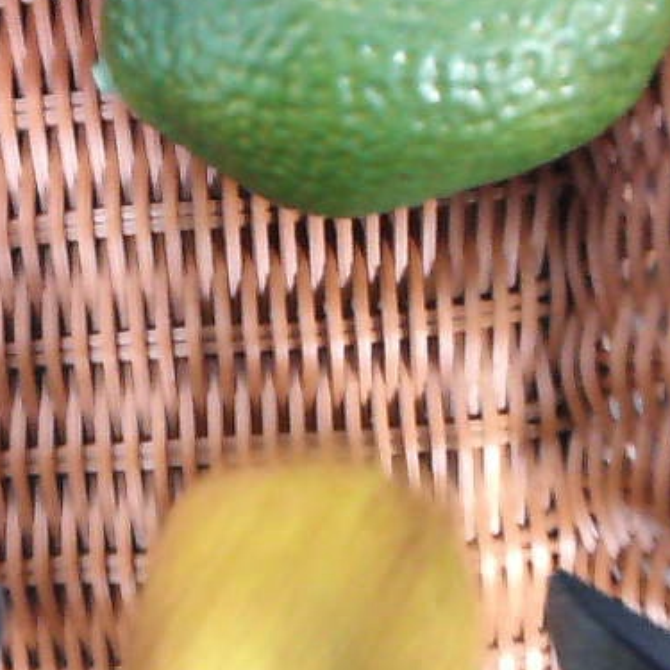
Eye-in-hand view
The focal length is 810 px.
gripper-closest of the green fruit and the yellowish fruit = the yellowish fruit
